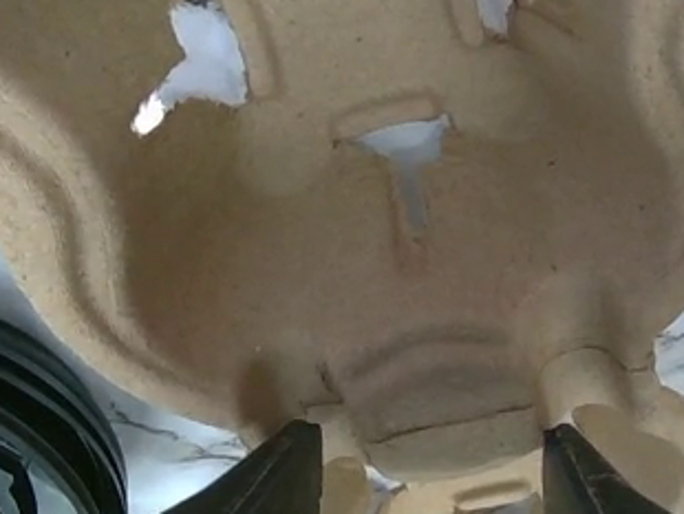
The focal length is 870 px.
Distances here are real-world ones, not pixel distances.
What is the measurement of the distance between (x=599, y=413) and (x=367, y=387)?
37 millimetres

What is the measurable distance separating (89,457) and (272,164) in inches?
2.70

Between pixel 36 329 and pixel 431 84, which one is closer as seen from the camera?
pixel 431 84

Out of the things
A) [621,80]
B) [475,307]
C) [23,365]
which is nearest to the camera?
[621,80]

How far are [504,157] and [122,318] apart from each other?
6.8cm

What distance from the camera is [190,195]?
0.474 feet

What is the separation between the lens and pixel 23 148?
117 mm

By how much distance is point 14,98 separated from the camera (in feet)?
0.375

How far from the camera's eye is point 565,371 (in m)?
0.132

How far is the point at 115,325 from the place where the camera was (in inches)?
5.16

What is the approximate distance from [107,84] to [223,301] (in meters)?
0.037

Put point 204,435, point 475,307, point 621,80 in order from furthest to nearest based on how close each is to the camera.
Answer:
point 204,435 → point 475,307 → point 621,80

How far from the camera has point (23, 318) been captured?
184mm

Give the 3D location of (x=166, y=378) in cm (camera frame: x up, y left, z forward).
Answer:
(-1.9, 2.6, 13.5)

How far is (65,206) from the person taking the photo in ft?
0.398

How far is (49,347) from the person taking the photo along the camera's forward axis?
0.186m

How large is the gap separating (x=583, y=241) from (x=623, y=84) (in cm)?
2.9

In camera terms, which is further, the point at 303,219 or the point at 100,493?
the point at 100,493

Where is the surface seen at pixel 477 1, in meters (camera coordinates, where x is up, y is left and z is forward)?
(0.043, -0.023, 0.146)

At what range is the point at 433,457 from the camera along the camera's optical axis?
137 millimetres

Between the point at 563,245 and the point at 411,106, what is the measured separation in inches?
1.54

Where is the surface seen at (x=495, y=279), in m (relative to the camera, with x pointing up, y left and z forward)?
(-0.004, -0.025, 0.136)
